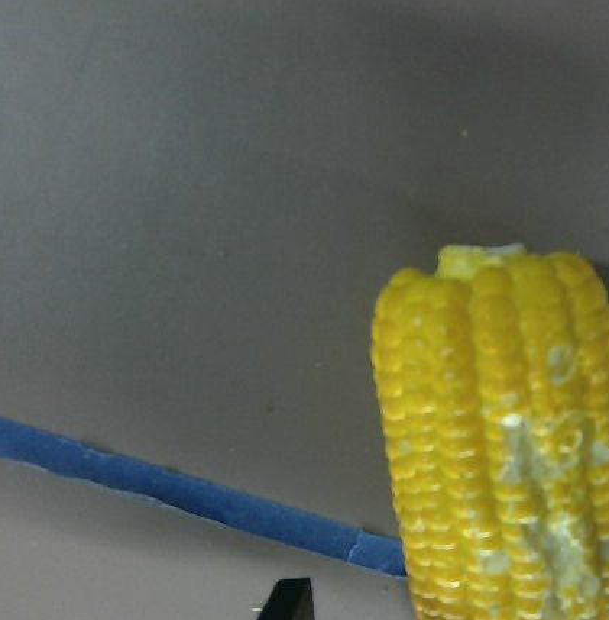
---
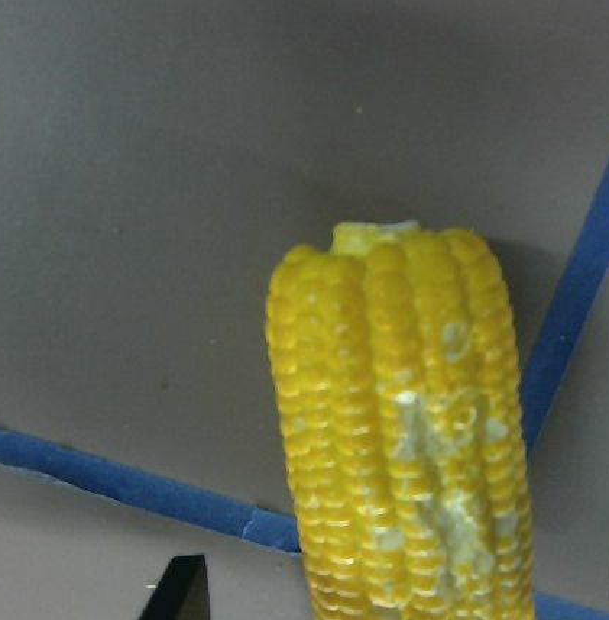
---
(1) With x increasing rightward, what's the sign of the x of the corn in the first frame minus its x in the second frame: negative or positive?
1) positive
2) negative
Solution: 1) positive
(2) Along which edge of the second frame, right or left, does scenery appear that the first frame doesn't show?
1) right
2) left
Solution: 1) right
